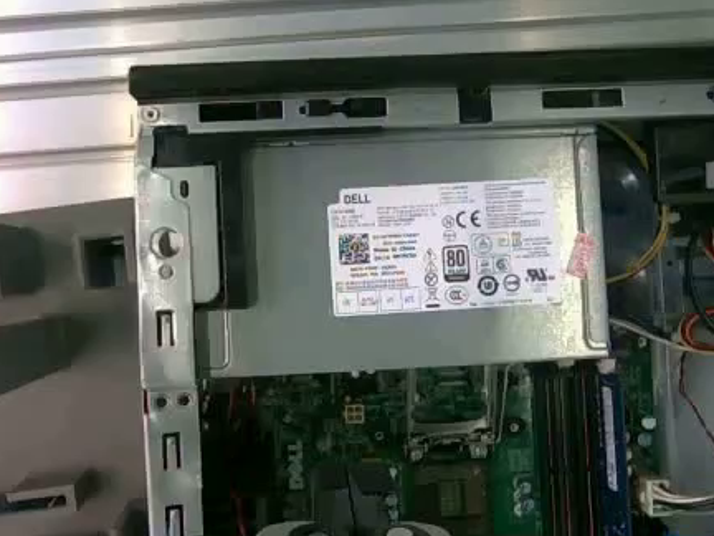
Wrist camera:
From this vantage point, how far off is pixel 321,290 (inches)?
8.6 in
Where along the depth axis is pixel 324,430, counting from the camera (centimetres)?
35.5 cm
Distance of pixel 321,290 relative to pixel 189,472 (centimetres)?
7.1 cm
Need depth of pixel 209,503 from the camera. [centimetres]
21.1 cm
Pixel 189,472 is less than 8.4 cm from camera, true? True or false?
false
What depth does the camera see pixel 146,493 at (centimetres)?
36.2 cm
